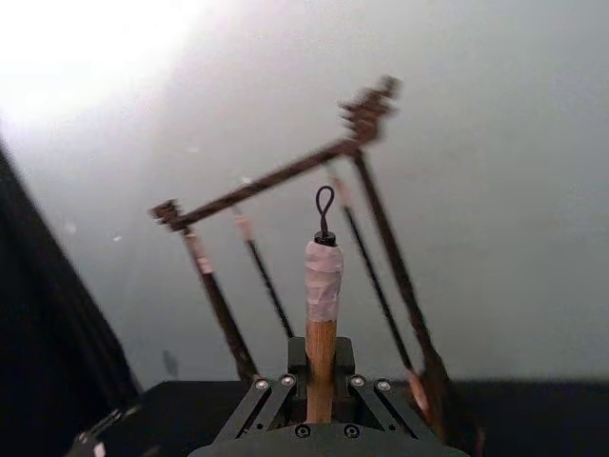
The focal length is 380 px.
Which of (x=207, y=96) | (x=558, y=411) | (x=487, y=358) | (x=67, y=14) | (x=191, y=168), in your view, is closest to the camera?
(x=558, y=411)

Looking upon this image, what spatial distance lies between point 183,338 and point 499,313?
661 millimetres

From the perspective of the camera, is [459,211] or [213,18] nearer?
[459,211]

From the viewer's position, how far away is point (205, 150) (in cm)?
61.3

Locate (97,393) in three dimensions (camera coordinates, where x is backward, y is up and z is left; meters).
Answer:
(-1.000, -0.444, 0.552)

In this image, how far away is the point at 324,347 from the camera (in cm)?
14.3

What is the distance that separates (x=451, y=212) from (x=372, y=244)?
0.113m

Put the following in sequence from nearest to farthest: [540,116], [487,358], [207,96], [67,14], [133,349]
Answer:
[540,116] → [487,358] → [207,96] → [67,14] → [133,349]

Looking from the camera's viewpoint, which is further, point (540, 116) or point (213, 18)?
point (213, 18)

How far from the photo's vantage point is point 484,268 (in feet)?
1.438

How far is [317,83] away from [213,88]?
17.8 cm

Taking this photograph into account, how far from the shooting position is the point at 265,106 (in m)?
0.523

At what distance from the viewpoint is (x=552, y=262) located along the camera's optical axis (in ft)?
1.307

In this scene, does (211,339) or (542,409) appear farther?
(211,339)

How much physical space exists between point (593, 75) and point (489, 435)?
36.6 cm

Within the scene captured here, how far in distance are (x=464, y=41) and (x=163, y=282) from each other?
70.7 centimetres

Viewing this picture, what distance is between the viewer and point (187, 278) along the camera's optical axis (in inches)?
29.84

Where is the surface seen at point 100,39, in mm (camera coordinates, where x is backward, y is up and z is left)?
(-657, 335, 358)

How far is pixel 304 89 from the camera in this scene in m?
0.484

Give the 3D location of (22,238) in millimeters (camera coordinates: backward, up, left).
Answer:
(-957, -25, 722)

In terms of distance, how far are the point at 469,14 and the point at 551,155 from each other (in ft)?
0.525

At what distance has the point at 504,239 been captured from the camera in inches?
16.38

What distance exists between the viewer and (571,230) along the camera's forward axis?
1.244 ft
